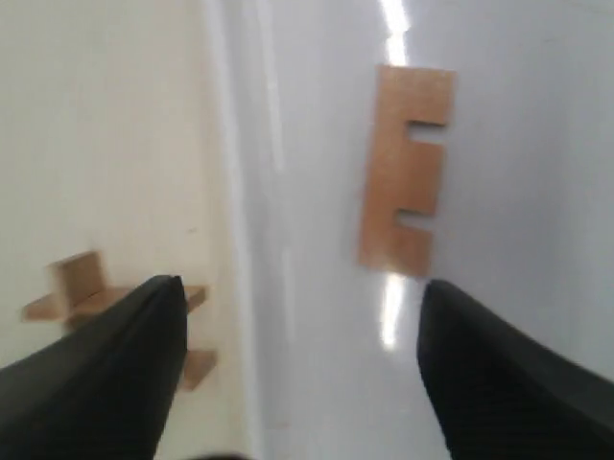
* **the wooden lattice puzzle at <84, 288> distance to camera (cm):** 21.1
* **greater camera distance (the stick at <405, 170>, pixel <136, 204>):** pixel <136, 204>
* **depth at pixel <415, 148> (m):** 0.169
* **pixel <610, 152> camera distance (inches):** 6.1
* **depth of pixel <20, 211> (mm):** 227
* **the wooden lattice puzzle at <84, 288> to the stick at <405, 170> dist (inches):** 5.8
